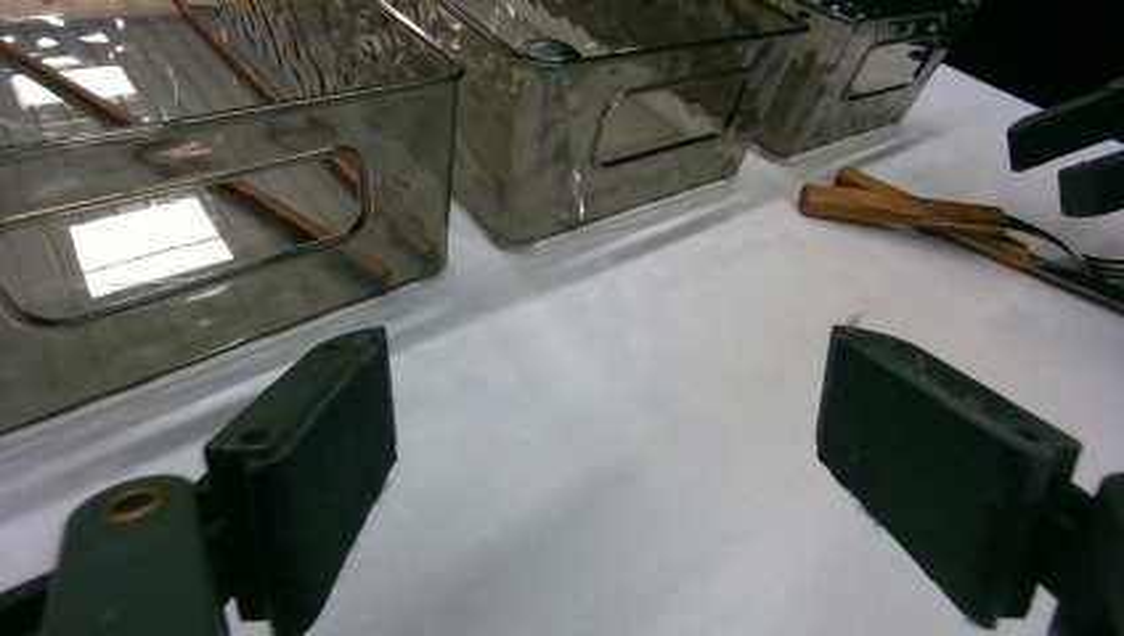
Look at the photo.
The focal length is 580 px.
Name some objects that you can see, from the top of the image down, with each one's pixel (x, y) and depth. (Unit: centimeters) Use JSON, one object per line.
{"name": "clear gray plastic bin", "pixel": [860, 64], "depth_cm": 30.1}
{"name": "clear gray plastic bin", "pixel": [573, 112], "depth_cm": 19.5}
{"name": "wooden chopstick", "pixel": [345, 170], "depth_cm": 23.6}
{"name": "clear gray plastic bin", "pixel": [181, 186], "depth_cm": 13.1}
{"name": "wooden chopstick", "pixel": [245, 192], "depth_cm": 21.7}

